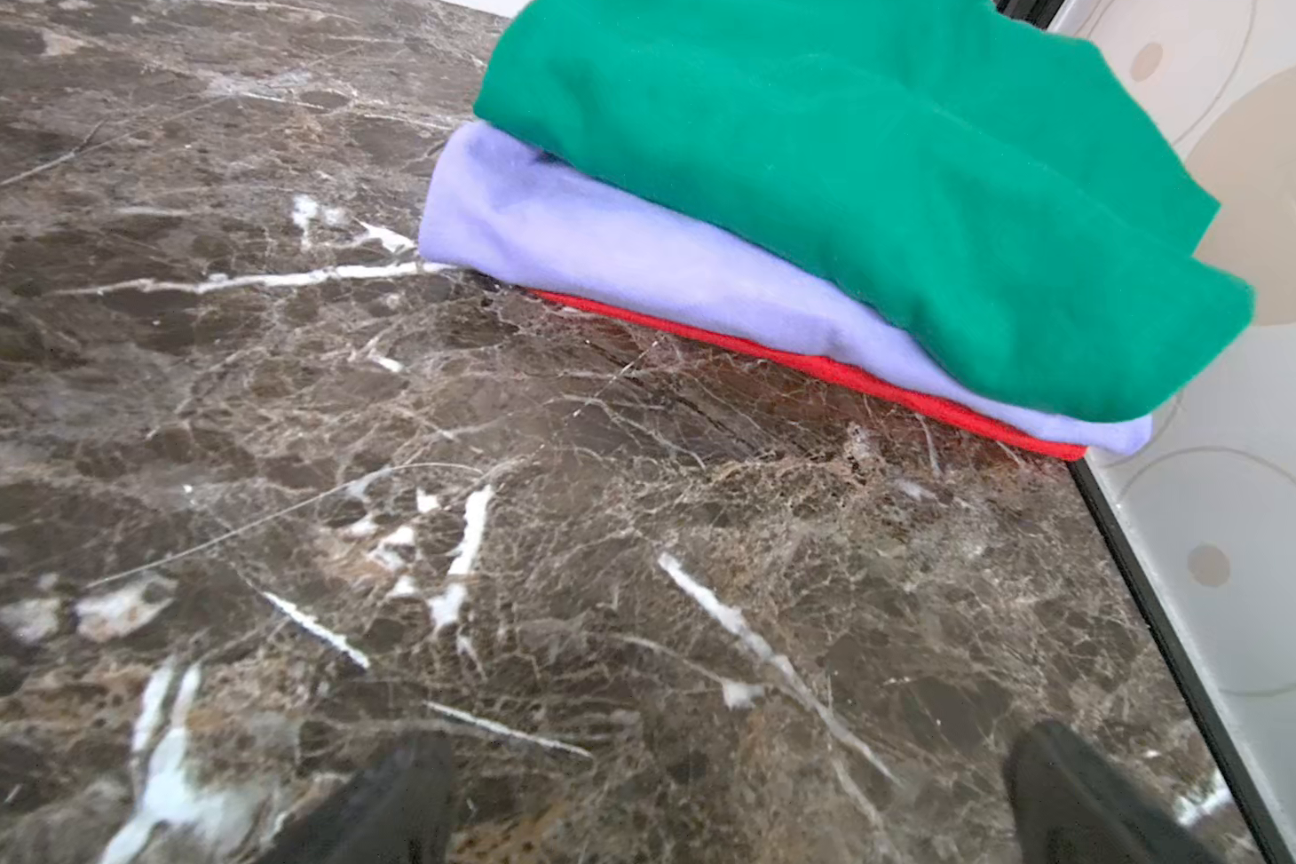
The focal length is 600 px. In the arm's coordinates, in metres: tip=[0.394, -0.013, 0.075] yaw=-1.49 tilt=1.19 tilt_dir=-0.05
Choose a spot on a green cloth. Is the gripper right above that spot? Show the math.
Green cloth: pixel (778, 70)
Where the gripper would land: (655, 824)
Error right in the picture: about 0.004 m
Error up in the picture: about 0.175 m
Picture right, in the arm's axes = (cos(yaw), sin(yaw)) = (cos(-1.49), sin(-1.49)) = (0.081, -0.997)
Picture up, in the arm's axes = (-sin(yaw), cos(yaw)) = (0.997, 0.081)
Move = error right * picture right + error up * picture up = 0.004 * (0.081, -0.997) + 0.175 * (0.997, 0.081) = (0.175, 0.010) m
New position = tip + move = (0.394, -0.013) + (0.175, 0.010) = (0.569, -0.003) m
Length of the move = sqrt(0.175^2 + 0.010^2) = 0.175 m
Lined up (within 0.02 m)? 0.175 >= 0.02, so no
